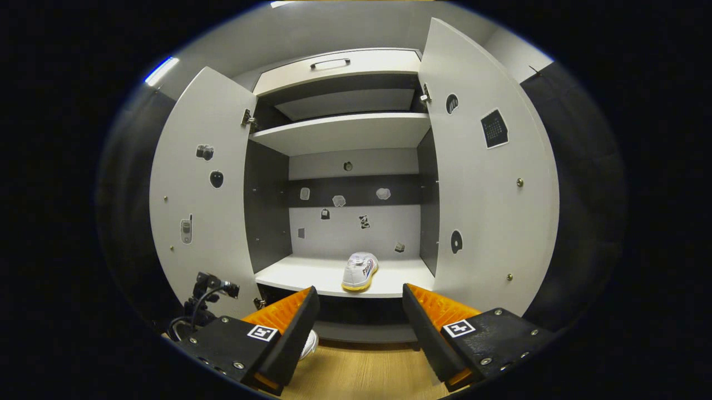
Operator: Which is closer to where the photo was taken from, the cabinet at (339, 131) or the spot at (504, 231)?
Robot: the spot at (504, 231)
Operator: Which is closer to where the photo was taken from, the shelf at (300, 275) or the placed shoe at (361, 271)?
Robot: the placed shoe
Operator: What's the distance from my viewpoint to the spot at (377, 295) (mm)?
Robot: 356 mm
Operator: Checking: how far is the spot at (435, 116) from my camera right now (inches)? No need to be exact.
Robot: 12 in
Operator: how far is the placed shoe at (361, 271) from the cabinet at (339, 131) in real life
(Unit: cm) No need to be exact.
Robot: 43 cm
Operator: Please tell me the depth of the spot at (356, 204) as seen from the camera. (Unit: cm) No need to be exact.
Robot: 65 cm
